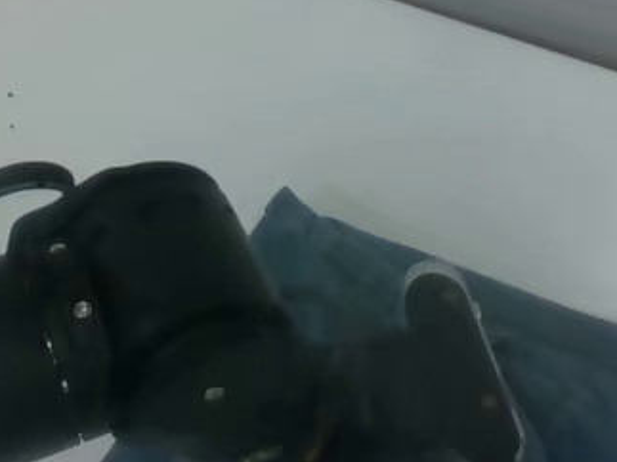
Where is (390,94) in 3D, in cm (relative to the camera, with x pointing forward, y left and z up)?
(71.3, -5.0, 8.3)

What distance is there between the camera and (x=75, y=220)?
352mm

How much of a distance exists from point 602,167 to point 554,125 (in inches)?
1.56

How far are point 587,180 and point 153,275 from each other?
0.364m

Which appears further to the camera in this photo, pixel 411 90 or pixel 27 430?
pixel 411 90

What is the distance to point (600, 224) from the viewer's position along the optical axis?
2.062 ft

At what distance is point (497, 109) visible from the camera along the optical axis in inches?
26.97

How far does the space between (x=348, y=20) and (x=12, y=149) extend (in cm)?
24.0

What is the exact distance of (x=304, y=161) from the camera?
2.314ft

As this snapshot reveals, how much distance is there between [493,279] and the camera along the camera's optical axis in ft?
2.041

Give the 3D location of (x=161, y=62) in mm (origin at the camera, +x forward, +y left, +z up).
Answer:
(779, 99, 113)

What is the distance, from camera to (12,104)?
2.622 feet

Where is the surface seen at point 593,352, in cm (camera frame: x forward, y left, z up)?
(58.4, -14.0, -6.0)

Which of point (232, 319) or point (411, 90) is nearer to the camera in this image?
point (232, 319)

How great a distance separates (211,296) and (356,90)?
1.315ft

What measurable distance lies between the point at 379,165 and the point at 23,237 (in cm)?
36.2

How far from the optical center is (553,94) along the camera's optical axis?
0.680 metres

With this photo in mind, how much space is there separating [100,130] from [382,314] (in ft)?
0.825

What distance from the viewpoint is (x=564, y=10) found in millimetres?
733

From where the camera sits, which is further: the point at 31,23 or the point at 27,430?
the point at 31,23

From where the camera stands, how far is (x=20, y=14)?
0.843 metres
